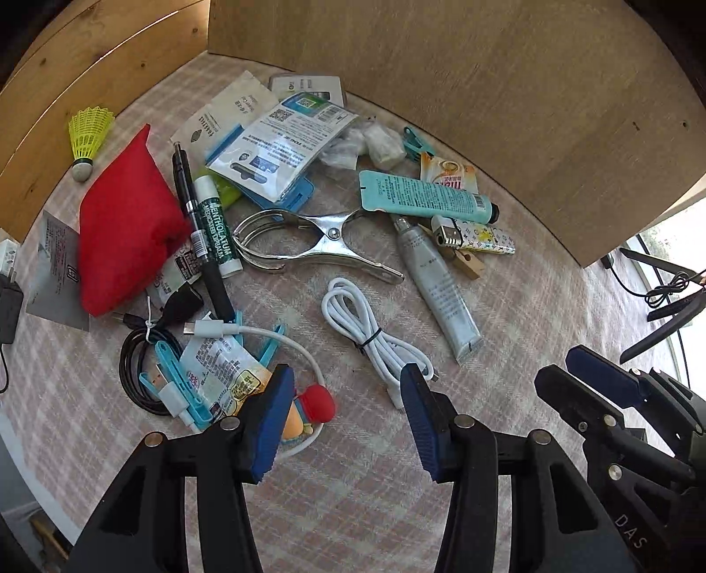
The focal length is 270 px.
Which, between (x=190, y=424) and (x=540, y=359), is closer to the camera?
(x=190, y=424)

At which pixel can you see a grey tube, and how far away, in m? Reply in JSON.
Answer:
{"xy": [435, 282], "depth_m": 0.172}

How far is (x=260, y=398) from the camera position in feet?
0.293

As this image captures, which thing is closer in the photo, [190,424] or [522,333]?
[190,424]

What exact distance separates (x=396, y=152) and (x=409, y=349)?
0.138 m

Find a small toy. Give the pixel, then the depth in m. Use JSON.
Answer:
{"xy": [309, 408], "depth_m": 0.138}

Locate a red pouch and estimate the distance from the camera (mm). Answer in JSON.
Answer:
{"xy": [126, 227], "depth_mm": 110}

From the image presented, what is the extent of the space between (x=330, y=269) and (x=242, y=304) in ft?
0.199

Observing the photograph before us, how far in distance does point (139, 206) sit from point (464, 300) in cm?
21.4

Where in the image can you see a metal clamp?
(309,245)

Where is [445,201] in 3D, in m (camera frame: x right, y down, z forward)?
(0.067, -0.067, 0.173)

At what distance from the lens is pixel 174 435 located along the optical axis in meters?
0.135

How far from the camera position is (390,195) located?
0.169 meters

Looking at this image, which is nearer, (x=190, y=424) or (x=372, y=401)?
(x=190, y=424)

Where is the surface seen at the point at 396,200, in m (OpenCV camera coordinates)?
(0.031, -0.064, 0.168)

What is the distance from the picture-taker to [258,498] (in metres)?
0.133

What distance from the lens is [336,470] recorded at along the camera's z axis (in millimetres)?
146

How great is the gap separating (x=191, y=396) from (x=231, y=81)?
30.6 cm

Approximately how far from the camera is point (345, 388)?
0.159 meters

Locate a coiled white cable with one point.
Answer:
[369,329]

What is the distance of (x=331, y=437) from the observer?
15.1 cm

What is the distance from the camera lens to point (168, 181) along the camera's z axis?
6.72 inches

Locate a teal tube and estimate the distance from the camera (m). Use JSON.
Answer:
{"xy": [426, 199], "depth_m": 0.173}
